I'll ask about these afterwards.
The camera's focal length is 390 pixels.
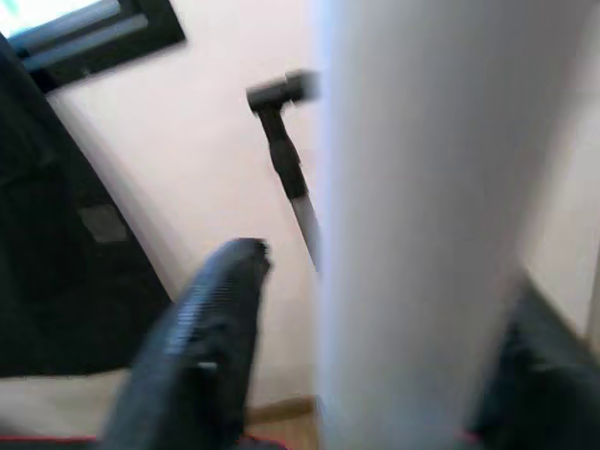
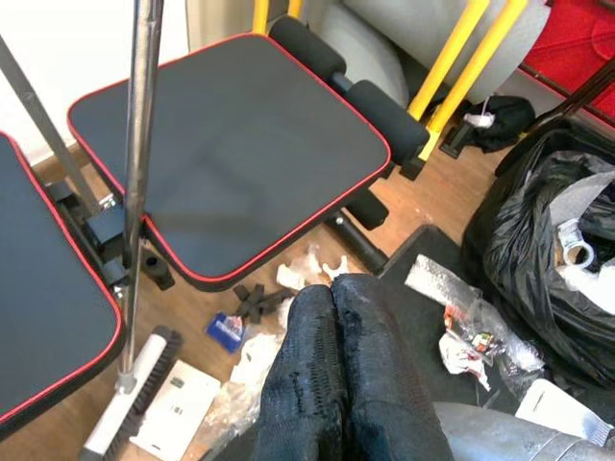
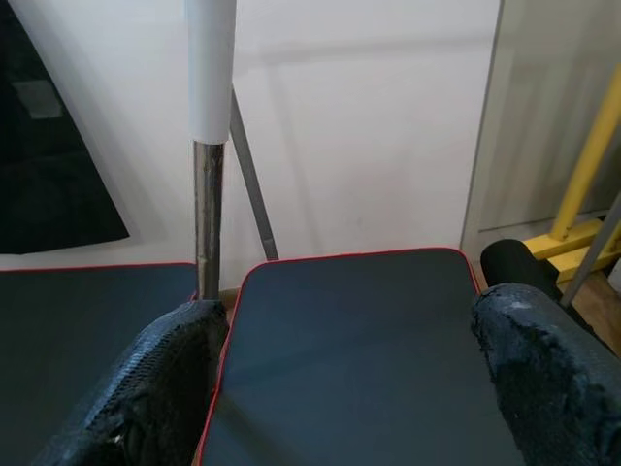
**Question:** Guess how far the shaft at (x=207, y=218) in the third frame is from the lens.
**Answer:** 236mm

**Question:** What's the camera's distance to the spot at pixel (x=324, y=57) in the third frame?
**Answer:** 658mm

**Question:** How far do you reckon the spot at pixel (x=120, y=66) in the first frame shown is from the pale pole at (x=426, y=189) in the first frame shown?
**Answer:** 533mm

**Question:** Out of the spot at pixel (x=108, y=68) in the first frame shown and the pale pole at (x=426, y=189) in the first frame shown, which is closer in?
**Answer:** The pale pole at (x=426, y=189) in the first frame shown

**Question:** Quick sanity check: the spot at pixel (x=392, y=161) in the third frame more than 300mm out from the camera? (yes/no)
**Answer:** Yes

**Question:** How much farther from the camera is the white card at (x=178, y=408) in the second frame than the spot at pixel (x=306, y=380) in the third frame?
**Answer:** 280mm

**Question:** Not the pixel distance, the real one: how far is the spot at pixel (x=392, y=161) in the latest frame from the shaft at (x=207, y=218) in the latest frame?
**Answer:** 659mm

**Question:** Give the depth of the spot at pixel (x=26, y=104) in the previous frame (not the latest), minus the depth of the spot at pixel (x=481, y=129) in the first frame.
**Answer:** 448mm

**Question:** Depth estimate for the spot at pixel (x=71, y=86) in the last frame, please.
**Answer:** 641mm

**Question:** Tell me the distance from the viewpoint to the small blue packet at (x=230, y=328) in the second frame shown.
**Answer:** 716mm

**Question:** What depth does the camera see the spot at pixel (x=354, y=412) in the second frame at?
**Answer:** 61mm

